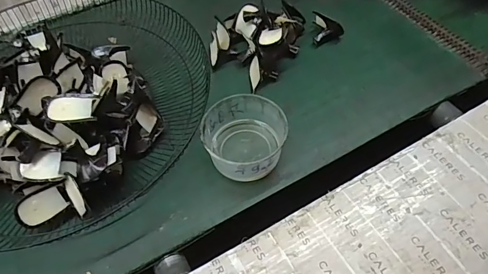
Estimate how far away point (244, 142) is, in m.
0.509
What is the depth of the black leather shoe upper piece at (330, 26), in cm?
68.8
